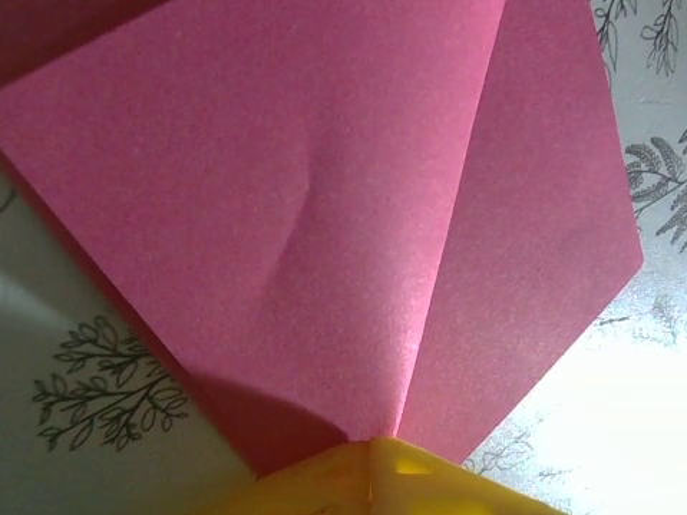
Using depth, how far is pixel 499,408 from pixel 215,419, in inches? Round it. 2
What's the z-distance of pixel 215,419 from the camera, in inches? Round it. 3
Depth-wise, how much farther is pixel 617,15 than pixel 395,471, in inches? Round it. 1
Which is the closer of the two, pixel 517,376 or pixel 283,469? pixel 283,469
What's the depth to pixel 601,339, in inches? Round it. 5
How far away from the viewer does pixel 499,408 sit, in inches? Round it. 4
